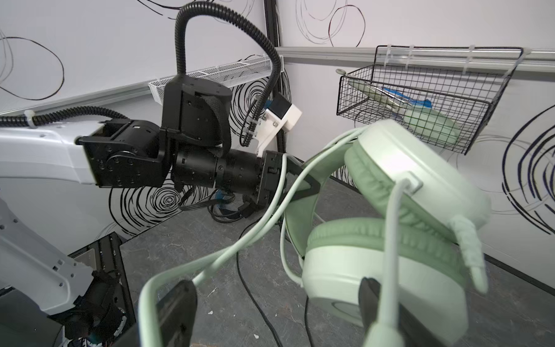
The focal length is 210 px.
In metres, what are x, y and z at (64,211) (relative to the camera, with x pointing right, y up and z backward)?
(-0.598, -0.100, -0.577)

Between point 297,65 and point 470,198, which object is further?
point 297,65

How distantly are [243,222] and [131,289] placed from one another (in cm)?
32.3

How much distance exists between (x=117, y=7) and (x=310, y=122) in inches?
26.34

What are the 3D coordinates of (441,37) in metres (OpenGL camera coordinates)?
(0.360, 0.279, -0.450)

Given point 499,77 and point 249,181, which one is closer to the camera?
point 249,181

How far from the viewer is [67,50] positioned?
0.470 meters

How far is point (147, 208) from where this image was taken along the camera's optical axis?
28.57 inches

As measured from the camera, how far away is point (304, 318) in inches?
17.49

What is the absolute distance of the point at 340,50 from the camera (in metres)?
0.605

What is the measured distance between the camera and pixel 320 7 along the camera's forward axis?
0.632 metres

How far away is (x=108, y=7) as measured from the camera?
1.607 ft

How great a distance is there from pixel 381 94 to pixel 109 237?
85.6 cm

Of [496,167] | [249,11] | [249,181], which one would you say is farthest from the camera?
[249,11]

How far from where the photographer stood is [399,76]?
51.8 centimetres

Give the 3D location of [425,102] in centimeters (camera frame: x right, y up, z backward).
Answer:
(29.1, 13.1, -40.6)

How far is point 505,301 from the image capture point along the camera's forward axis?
0.443 metres

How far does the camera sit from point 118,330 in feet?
1.436

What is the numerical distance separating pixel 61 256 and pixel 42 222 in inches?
13.56

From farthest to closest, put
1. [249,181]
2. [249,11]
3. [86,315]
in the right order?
[249,11]
[86,315]
[249,181]

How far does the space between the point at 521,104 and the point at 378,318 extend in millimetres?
584

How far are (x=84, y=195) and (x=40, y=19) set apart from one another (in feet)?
1.324

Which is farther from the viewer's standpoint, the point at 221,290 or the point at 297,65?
the point at 297,65
